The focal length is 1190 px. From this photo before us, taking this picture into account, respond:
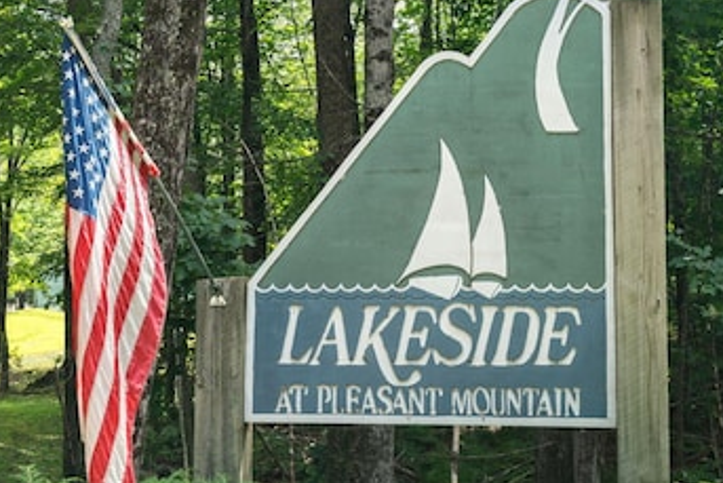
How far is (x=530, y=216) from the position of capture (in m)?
5.90

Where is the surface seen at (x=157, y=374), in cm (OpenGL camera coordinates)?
(-211, -138, -1240)

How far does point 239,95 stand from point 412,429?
26.4ft

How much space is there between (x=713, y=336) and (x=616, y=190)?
634 centimetres

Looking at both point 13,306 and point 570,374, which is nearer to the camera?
point 570,374

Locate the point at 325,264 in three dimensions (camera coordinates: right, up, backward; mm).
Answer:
(-180, -118, -6021)

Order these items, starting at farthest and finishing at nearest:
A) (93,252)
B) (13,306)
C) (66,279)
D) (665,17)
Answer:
1. (13,306)
2. (66,279)
3. (665,17)
4. (93,252)

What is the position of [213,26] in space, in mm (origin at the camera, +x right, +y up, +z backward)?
(-2528, 3696, -20621)

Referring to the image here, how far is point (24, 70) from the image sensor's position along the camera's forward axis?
15856 millimetres

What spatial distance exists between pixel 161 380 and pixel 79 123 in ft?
25.0

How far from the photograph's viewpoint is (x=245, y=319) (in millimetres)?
6019

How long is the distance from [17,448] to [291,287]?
11567 mm

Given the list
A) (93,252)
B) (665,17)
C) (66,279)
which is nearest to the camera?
(93,252)

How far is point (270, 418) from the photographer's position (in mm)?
5950

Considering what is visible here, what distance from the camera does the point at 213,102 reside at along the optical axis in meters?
19.4

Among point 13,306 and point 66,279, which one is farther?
point 13,306

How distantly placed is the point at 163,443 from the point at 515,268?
8.58 m

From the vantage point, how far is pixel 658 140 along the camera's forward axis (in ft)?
19.2

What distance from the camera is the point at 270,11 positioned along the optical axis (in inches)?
910

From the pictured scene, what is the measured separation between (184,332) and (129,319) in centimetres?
632

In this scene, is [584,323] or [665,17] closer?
[584,323]

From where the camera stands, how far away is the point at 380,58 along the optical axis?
32.8 ft

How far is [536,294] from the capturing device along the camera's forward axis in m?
5.86
